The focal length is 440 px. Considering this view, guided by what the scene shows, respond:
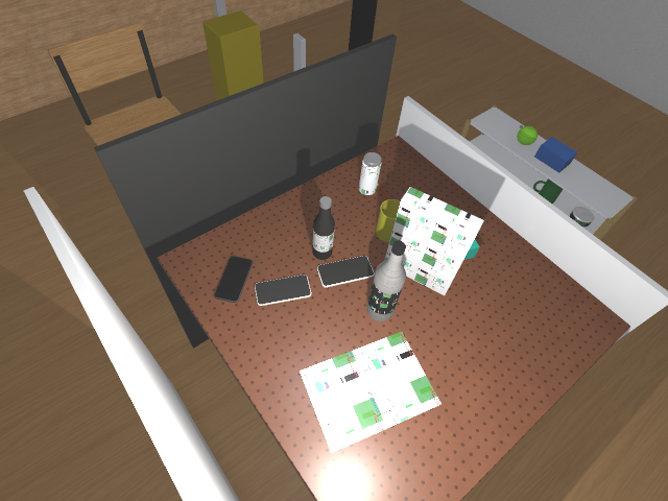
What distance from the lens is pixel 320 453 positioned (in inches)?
40.12

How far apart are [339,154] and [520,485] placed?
151.5cm

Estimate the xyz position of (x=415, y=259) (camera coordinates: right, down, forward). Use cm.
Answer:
(22.8, 2.5, 123.4)

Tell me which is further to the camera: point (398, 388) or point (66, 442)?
point (66, 442)

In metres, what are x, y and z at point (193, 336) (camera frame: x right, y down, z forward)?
(-0.626, 0.384, 1.978)

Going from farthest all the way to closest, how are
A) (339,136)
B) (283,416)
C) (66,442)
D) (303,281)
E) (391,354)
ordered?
(66,442) > (339,136) > (303,281) > (391,354) > (283,416)

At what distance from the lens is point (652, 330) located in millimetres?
2252

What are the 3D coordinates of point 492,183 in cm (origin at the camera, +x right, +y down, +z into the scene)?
(50.7, -21.6, 142.3)

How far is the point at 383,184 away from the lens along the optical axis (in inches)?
60.21

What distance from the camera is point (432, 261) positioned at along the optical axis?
120.2 centimetres

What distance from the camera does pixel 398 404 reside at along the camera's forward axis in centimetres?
109.4

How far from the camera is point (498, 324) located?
1241 mm

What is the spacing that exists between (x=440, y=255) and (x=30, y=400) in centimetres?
182.3

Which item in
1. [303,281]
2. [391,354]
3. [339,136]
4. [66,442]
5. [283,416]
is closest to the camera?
[283,416]

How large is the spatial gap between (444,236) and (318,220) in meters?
0.334

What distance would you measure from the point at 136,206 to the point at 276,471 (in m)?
1.176

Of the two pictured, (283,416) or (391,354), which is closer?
(283,416)

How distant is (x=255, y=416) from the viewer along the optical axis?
189.0 cm

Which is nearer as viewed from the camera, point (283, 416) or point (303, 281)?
point (283, 416)

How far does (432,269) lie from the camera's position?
4.027ft

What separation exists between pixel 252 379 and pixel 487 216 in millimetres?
912

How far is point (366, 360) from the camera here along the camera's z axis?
1155 mm

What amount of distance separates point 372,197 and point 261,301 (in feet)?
1.725
